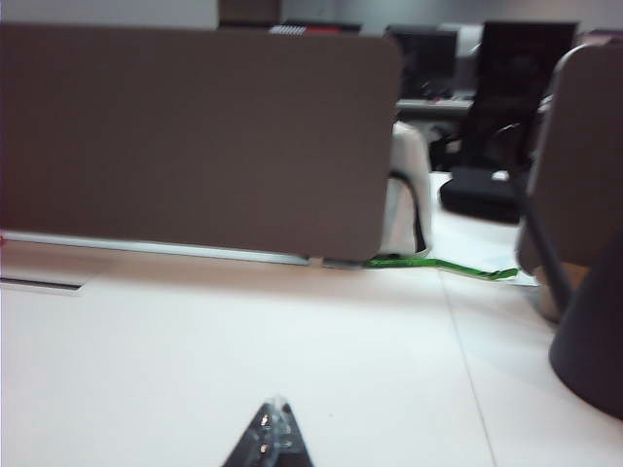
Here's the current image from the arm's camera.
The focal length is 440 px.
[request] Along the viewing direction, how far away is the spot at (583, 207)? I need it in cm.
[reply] 61.3
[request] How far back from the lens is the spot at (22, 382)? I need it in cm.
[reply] 44.5
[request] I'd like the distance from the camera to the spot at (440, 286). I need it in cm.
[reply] 66.7
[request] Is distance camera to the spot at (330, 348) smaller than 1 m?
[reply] Yes
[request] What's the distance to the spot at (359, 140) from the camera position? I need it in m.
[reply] 0.613
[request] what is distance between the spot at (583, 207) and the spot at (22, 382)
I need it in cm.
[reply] 70.8
